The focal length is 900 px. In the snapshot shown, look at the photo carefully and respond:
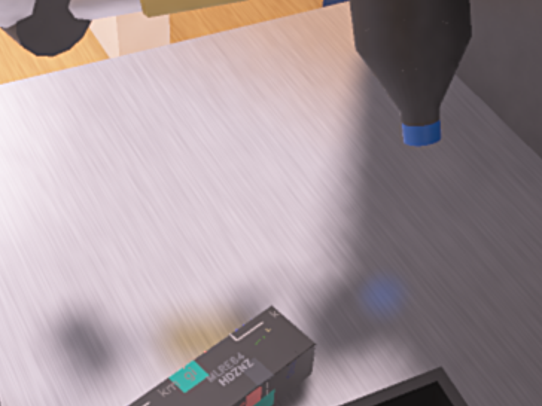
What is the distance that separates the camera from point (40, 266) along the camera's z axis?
71.9 cm

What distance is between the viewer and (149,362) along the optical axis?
0.661 metres

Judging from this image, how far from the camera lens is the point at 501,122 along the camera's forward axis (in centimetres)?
87.8

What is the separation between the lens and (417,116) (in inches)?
26.91

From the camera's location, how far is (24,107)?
33.52 inches
